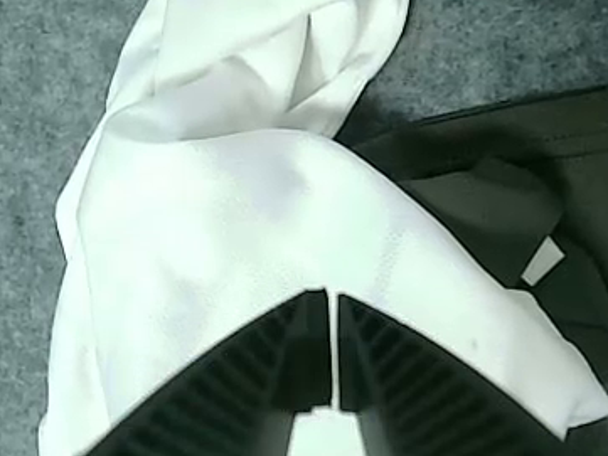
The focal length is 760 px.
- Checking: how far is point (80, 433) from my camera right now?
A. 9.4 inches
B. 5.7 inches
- A.
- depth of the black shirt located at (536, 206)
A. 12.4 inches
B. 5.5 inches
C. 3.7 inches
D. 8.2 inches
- D.
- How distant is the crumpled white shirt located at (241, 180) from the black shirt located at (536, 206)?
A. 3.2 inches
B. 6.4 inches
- A.
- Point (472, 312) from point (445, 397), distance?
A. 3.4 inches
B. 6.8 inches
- A.
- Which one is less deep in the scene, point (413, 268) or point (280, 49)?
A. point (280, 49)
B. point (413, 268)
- B.
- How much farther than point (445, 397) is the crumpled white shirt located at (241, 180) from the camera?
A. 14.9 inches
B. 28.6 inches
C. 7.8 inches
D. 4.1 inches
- D.
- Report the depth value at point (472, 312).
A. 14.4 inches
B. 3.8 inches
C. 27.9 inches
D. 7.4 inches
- D.
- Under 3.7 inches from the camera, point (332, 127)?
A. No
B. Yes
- A.
